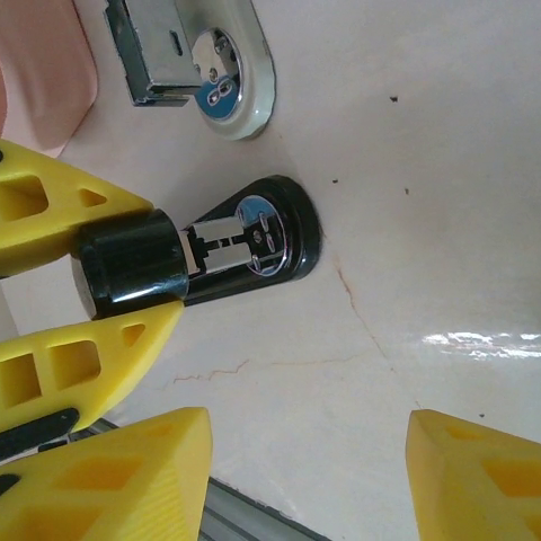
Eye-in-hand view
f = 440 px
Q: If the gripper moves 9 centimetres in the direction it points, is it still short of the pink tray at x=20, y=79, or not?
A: yep
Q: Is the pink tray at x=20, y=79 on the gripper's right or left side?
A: left
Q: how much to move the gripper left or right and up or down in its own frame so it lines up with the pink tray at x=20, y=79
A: 12.8 centimetres to the left, then 6.1 centimetres up
